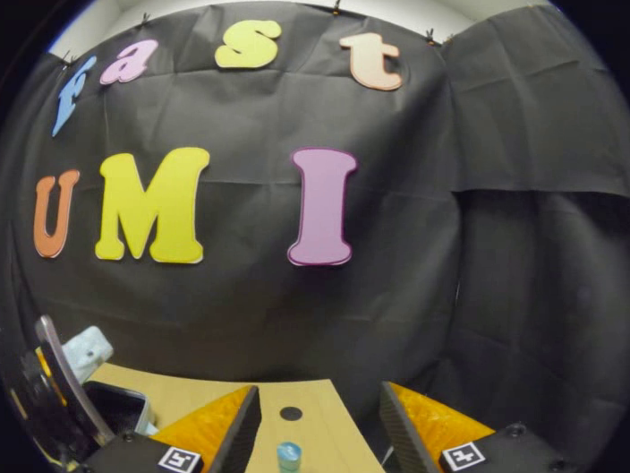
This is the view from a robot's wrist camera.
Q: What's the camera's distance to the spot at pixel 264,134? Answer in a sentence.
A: I'd estimate 78 cm.
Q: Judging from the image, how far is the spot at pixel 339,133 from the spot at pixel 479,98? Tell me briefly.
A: Looks like 51 cm.
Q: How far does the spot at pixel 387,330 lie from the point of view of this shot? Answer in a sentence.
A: The depth is 84 cm.
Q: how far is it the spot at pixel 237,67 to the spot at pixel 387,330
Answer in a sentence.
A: It comes to 104 cm.
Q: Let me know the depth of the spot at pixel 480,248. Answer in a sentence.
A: It's about 83 cm away.
